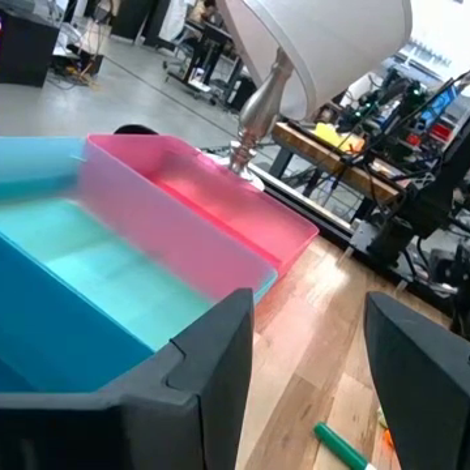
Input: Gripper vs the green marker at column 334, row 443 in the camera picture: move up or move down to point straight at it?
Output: Down
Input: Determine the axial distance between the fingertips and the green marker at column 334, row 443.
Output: ~0.155 m
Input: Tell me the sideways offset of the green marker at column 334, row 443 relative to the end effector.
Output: Right by 0.033 m
